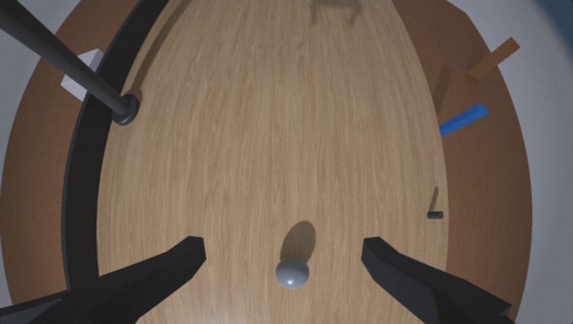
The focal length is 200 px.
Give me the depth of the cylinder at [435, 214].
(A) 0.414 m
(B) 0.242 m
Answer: A
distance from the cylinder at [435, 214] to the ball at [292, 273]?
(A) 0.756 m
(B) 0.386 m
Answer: B
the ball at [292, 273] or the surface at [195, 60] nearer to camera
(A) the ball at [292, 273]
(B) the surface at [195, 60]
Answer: A
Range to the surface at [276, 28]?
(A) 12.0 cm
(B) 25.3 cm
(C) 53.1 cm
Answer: C
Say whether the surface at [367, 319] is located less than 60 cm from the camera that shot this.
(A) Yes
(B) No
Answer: A
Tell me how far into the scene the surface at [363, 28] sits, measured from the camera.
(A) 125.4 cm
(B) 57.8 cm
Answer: B
